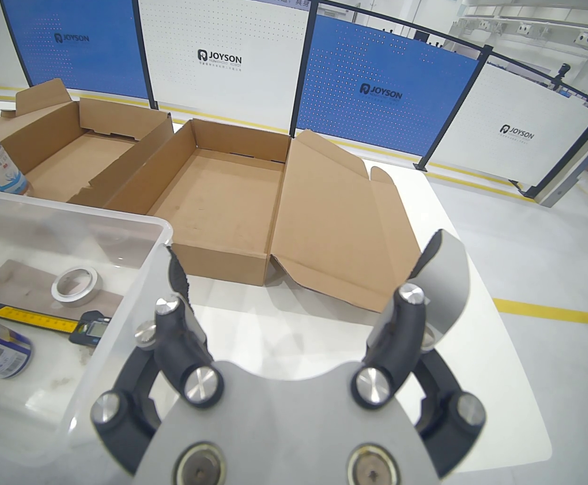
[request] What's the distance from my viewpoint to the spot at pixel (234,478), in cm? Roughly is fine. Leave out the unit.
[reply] 5
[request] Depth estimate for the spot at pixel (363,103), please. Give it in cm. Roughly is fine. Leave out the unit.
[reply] 205
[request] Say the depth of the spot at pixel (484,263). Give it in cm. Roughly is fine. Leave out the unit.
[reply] 154
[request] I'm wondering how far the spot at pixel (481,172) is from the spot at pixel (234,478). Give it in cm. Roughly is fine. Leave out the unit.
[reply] 334
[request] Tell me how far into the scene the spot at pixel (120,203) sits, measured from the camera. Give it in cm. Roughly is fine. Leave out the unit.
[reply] 30
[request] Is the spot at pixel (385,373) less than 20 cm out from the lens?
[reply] yes
